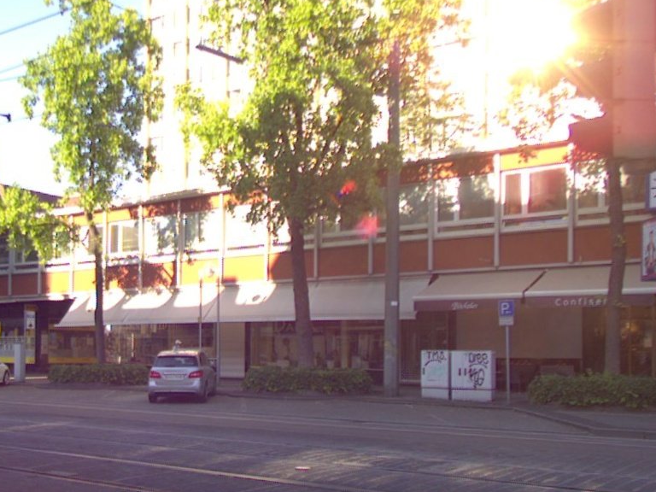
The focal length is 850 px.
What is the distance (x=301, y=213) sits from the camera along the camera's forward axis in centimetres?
2562

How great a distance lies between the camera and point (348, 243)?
32.8 m

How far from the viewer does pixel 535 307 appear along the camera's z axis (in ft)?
88.3

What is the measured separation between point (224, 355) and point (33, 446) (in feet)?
82.5

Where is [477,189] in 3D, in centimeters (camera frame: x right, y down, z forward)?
(483, -179, 3084)

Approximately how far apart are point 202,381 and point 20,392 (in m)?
12.5

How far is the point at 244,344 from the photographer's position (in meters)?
36.9

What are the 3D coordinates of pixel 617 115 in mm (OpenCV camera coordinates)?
(1275, -559, 4322)

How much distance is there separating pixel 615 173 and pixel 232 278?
51.1 feet

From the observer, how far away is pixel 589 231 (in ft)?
94.3

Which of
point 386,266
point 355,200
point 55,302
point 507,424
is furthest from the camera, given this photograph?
point 55,302

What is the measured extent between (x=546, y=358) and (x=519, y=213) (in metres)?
7.06

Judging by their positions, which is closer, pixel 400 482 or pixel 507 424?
pixel 400 482

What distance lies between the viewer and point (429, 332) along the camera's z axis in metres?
33.8

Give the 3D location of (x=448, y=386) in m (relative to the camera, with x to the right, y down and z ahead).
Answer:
(3.41, 4.00, 25.77)

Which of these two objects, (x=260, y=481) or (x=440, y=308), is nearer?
(x=260, y=481)

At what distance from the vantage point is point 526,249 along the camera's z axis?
96.9 ft

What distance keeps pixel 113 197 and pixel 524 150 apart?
49.1 feet

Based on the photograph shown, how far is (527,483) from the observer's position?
9798 millimetres

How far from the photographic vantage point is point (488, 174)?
30359 millimetres

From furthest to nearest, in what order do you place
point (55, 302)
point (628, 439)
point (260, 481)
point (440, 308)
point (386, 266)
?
point (55, 302), point (386, 266), point (440, 308), point (628, 439), point (260, 481)

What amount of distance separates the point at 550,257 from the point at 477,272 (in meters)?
2.32

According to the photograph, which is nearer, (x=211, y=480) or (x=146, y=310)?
(x=211, y=480)
